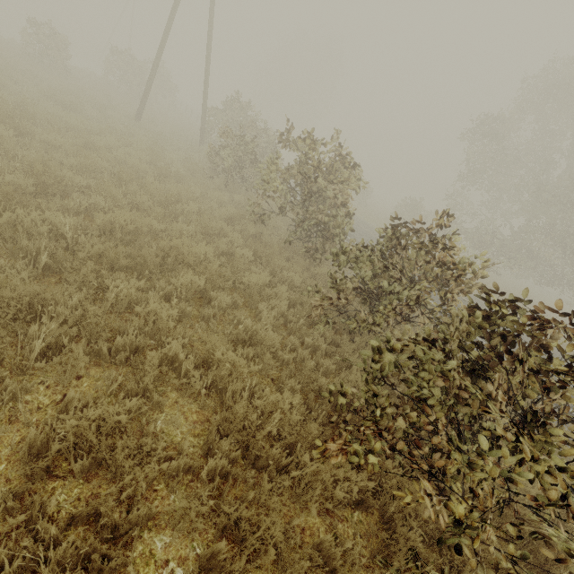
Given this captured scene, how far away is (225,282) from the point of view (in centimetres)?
533

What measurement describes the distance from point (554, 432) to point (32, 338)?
482 centimetres

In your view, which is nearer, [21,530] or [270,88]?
[21,530]

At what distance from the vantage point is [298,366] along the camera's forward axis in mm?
4258

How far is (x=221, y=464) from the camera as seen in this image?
2723 mm

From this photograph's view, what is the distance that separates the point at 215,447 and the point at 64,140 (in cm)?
907

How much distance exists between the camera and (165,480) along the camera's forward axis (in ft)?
8.73

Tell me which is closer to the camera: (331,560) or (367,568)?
(331,560)

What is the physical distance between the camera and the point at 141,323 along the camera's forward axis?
378cm

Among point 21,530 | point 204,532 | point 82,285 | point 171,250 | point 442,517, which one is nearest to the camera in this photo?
point 21,530

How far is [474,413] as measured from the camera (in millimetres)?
2705

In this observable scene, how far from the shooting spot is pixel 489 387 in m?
2.35

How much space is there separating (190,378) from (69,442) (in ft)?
4.64

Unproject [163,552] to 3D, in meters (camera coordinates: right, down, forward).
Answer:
(-0.97, 2.10, 2.27)

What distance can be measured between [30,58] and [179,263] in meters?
21.8

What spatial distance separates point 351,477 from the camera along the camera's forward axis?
3.00 m

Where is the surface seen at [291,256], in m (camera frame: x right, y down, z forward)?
(0.12, -0.88, 8.39)

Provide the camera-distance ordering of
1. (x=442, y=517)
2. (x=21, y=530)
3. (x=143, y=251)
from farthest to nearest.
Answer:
(x=143, y=251)
(x=442, y=517)
(x=21, y=530)

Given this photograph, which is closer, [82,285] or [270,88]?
[82,285]

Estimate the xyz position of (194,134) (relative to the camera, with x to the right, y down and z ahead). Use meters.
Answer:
(-6.21, -10.22, 19.19)
